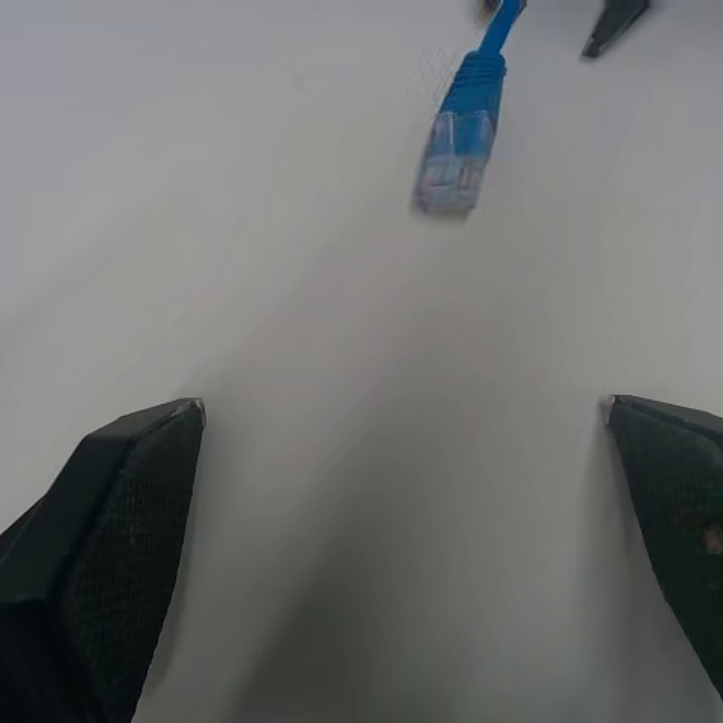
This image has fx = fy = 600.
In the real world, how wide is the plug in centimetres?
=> 1.3 centimetres
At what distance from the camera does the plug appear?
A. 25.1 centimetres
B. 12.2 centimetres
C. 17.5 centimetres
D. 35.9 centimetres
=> B.
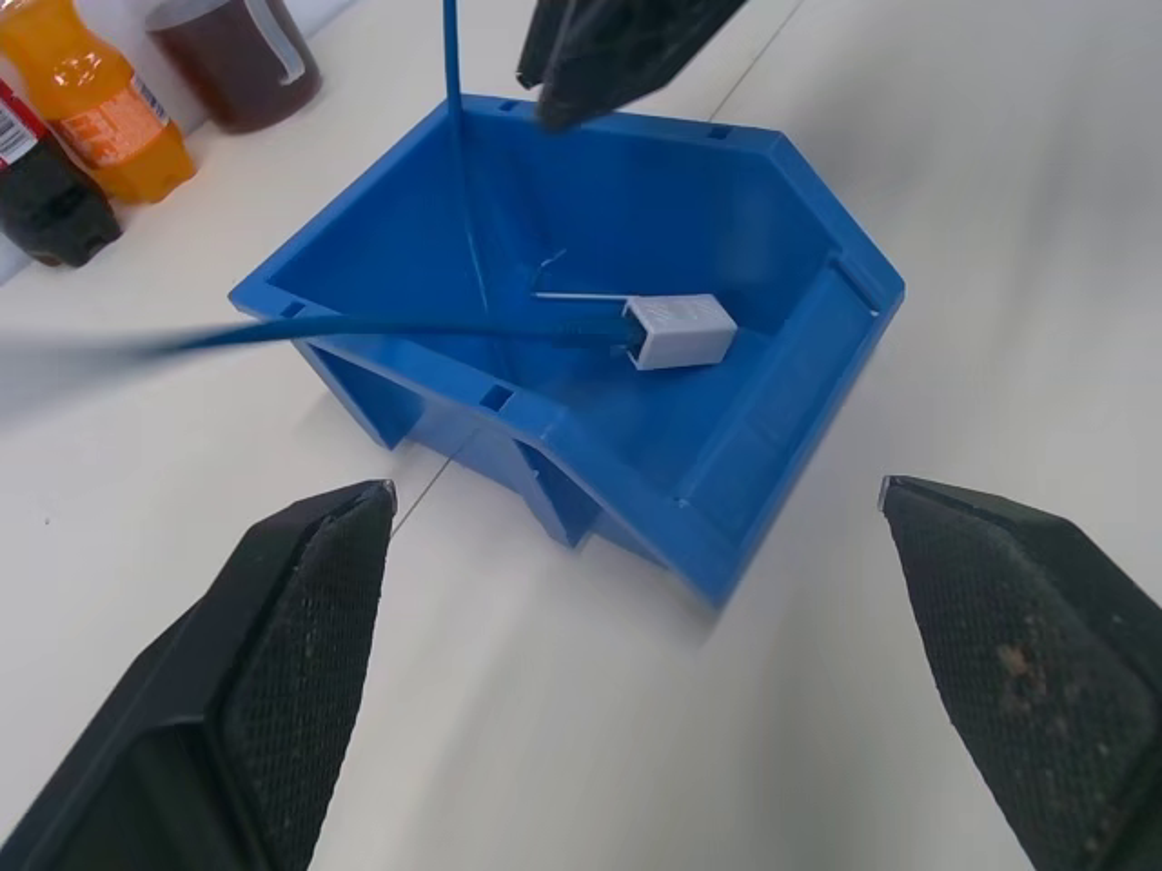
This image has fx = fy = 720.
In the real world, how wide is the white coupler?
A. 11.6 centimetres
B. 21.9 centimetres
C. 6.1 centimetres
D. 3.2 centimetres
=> D.
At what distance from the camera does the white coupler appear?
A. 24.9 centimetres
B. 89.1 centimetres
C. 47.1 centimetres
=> A.
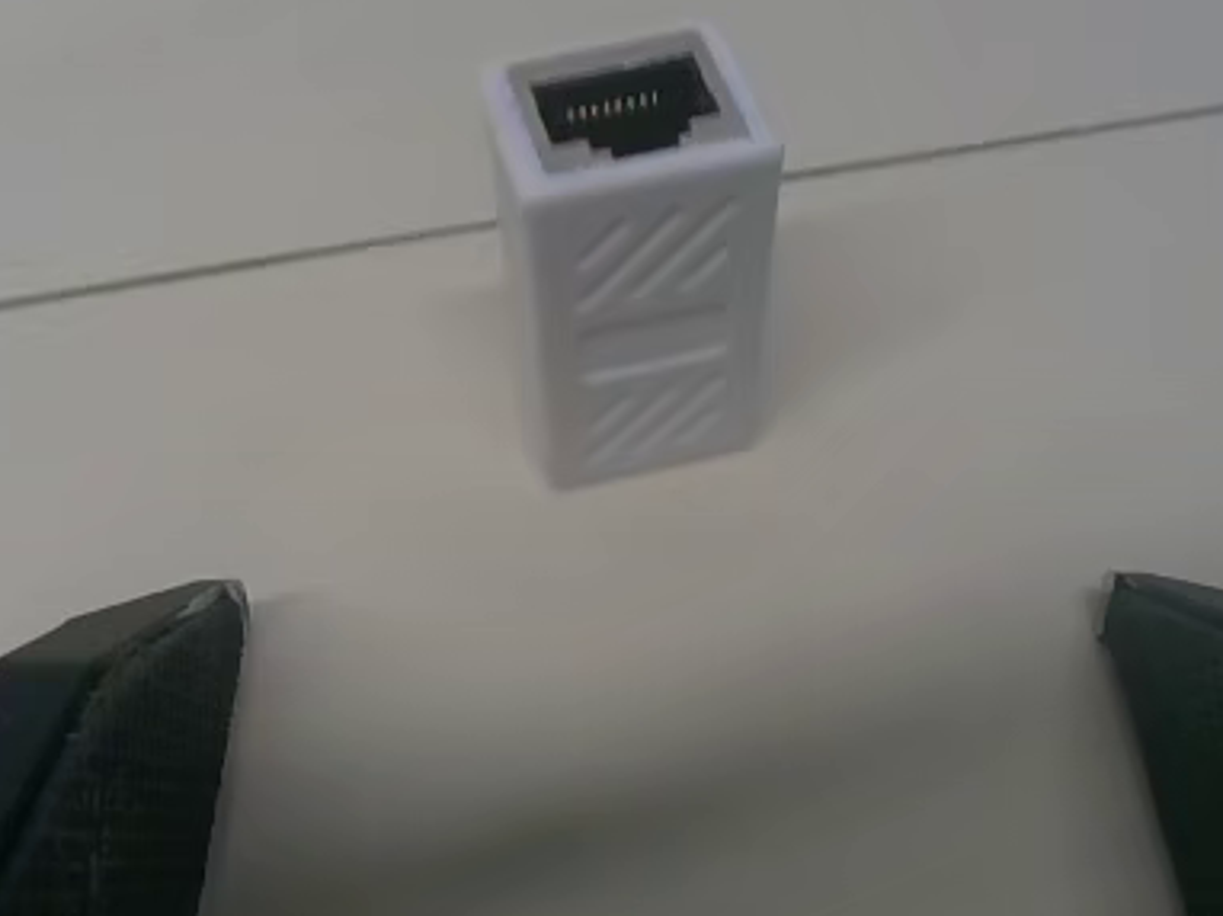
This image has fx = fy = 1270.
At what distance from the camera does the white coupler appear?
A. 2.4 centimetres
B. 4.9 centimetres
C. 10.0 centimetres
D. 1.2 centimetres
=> C.
